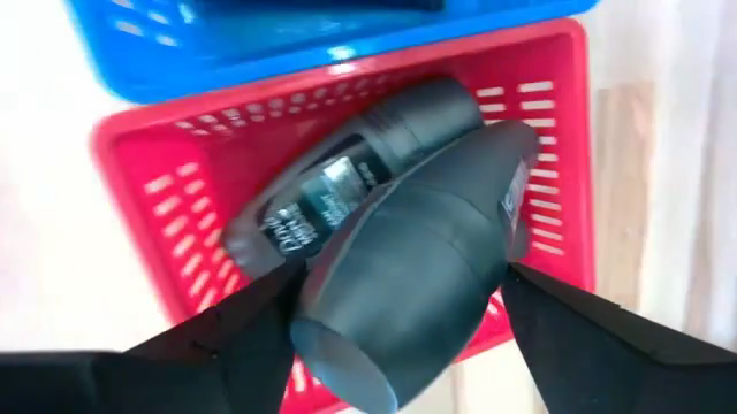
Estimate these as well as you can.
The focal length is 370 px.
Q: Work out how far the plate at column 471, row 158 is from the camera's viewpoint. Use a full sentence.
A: I'd need a view that shows the plate, and this one doesn't.
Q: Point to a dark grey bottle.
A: column 403, row 286
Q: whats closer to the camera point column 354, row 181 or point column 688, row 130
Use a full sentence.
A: Between point column 354, row 181 and point column 688, row 130, the one that comes first in depth is point column 354, row 181.
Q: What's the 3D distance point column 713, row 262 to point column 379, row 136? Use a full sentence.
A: The actual distance between point column 713, row 262 and point column 379, row 136 is close to 28 cm.
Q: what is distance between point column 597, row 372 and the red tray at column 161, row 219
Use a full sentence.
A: The Euclidean distance from point column 597, row 372 to the red tray at column 161, row 219 measures 12 cm.
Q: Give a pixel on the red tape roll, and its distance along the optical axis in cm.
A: There isn't a red tape roll in this view.
